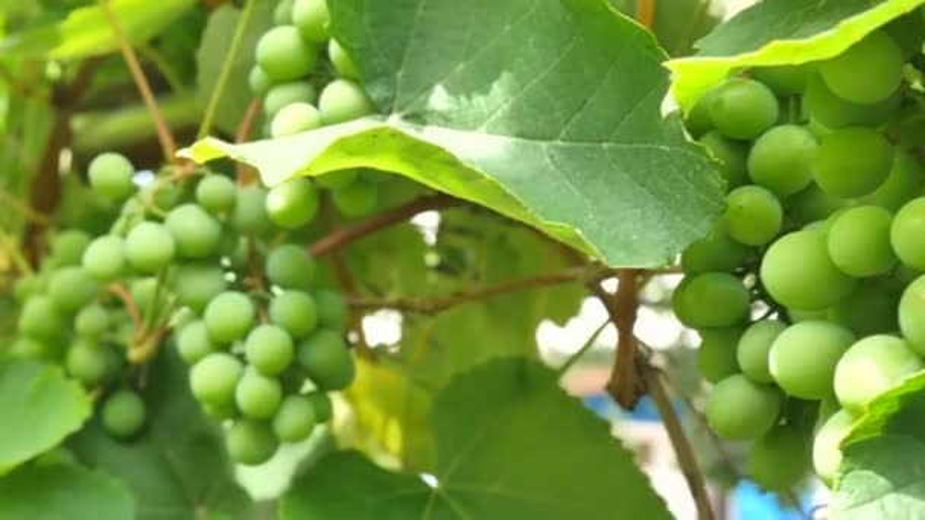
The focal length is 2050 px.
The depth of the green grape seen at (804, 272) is 13 in.
